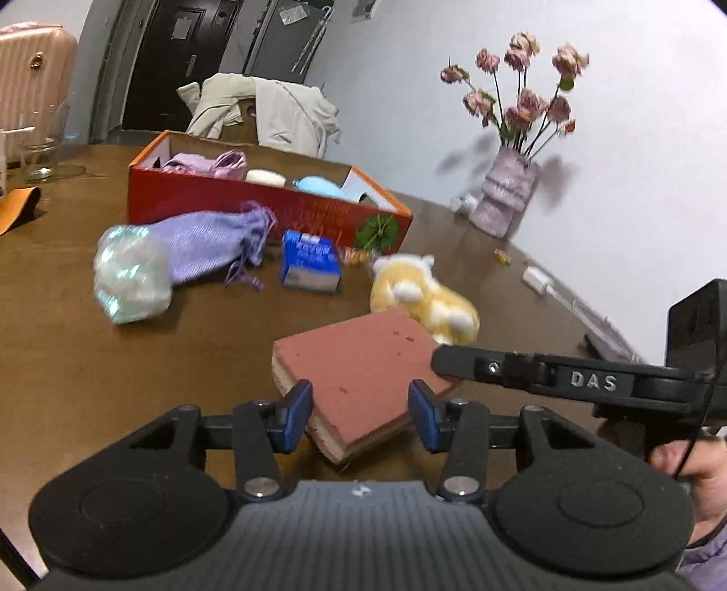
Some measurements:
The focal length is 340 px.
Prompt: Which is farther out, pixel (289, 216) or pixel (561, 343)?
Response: pixel (561, 343)

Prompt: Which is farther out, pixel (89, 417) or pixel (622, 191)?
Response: pixel (622, 191)

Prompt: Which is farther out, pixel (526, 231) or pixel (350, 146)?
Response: pixel (350, 146)

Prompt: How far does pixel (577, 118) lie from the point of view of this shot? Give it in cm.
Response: 70.1

